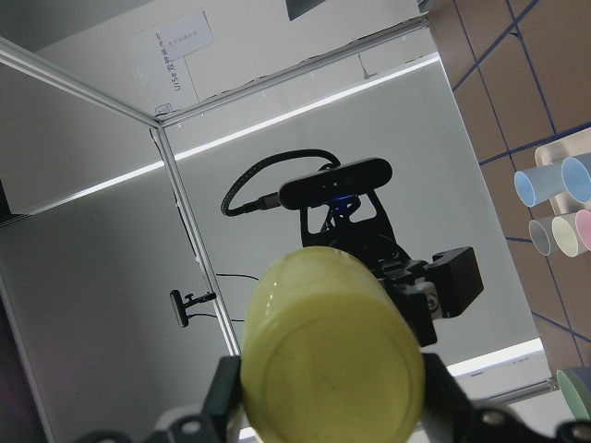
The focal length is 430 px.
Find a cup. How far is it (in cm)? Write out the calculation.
Pixel: (538, 184)
Endpoints: (536, 167), (543, 200)
Span in pixels = √((543 - 536)² + (200 - 167)²) = 34 px
Real span ≈ 6.7 cm
Distance from the camera = focal length × real span / span in pixels = 430 × 6.7 / 34 = 84.7 cm
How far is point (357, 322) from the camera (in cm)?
13.1
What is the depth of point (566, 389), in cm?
100.3
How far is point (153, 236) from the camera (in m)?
2.473
